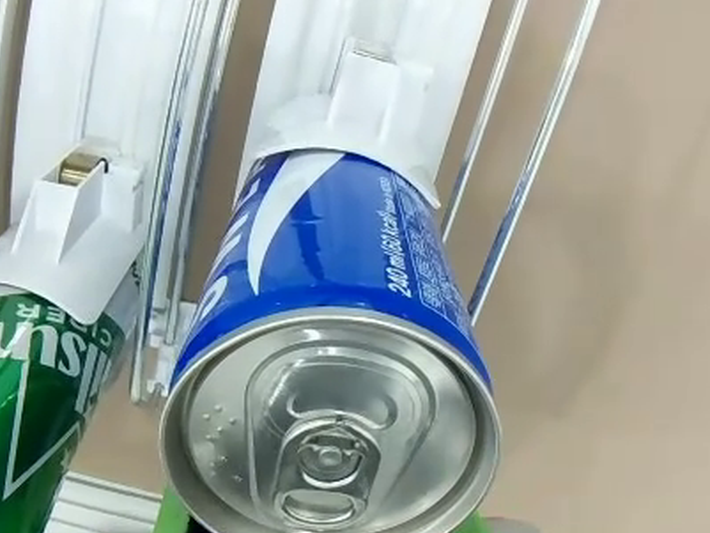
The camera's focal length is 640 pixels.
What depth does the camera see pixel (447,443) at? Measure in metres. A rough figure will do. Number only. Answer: 0.10
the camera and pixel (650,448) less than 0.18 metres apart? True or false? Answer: False.
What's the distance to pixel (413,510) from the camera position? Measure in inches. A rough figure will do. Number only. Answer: 4
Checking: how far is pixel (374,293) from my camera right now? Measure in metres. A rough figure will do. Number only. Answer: 0.09
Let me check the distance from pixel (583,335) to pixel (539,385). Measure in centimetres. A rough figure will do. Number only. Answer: 3
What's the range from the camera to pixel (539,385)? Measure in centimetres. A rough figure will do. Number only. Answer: 26
